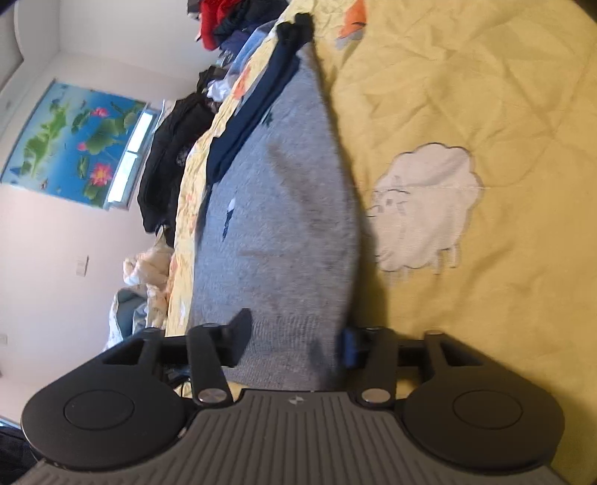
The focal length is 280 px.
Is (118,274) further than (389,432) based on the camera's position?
Yes

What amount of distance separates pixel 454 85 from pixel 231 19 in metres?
1.857

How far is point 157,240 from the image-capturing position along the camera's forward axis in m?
1.073

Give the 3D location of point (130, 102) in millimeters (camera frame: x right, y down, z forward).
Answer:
(-1756, -1555, 2233)

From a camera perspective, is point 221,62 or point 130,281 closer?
point 130,281

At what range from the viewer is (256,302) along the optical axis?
0.257m

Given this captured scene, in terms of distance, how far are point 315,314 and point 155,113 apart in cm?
304.4

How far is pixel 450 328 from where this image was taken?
102 mm

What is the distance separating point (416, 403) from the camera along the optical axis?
5.2 cm

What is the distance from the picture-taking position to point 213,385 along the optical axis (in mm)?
61

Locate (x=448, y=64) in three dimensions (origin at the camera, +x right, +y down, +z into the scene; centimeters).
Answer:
(8.9, -10.8, 11.7)

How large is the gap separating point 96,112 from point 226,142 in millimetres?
2712

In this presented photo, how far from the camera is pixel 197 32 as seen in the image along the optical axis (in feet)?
6.404

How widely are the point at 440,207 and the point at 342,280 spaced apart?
7.1 cm

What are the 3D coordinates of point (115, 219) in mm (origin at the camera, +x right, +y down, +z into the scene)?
(-1634, -268, 2119)

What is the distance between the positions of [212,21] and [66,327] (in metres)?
2.666

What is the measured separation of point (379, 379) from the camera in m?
0.064

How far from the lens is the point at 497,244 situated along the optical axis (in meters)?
0.091

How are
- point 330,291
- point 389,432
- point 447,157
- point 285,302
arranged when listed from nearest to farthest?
point 389,432
point 447,157
point 330,291
point 285,302

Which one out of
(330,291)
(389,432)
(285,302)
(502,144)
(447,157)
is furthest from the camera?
(285,302)

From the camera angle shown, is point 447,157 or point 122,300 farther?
point 122,300

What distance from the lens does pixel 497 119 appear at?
0.093 m

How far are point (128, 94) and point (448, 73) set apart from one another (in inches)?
127.03
